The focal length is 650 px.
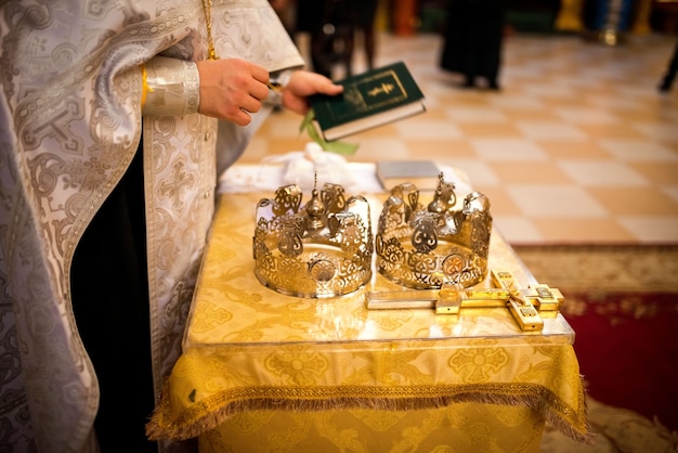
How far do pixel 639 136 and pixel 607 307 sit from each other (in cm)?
243

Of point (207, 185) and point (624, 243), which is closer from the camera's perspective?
point (207, 185)

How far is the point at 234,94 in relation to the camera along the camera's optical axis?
1.21 metres

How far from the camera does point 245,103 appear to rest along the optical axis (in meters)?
1.23

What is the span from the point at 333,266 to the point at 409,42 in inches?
258

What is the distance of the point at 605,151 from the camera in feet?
13.2

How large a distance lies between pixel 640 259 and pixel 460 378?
6.10 ft

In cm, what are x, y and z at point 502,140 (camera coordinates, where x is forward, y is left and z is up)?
(418, -105, 55)

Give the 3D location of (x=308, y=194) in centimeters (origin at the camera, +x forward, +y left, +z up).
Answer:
(169, 8, 8)

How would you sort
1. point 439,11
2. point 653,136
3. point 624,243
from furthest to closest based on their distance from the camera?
point 439,11 > point 653,136 > point 624,243

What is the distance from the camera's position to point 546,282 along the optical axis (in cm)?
246

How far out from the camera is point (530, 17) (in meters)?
7.97

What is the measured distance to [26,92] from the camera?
1010 millimetres

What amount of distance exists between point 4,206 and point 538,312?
2.99ft

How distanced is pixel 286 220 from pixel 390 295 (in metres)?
0.27

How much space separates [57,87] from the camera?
103cm

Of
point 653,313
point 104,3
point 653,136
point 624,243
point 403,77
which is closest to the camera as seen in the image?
point 104,3

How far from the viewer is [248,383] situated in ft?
3.57

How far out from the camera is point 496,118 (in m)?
4.66

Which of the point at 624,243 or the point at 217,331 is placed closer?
the point at 217,331

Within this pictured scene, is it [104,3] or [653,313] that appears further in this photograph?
[653,313]

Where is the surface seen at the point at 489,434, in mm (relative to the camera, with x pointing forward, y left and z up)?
(1174, -270, -374)

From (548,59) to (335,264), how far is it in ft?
20.4
